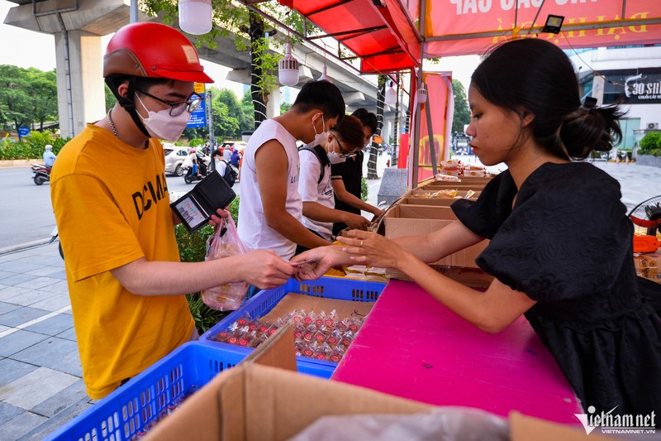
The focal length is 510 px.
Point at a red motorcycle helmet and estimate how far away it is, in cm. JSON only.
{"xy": [153, 54], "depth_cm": 112.8}
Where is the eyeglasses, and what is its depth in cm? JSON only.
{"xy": [179, 104], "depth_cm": 123.6}
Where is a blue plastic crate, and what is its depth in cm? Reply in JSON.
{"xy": [149, 393], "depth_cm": 99.8}
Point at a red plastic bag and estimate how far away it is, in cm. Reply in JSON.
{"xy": [221, 251], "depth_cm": 132.0}
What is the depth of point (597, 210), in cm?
87.5
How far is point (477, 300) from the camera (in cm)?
97.7
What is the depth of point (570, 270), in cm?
85.8
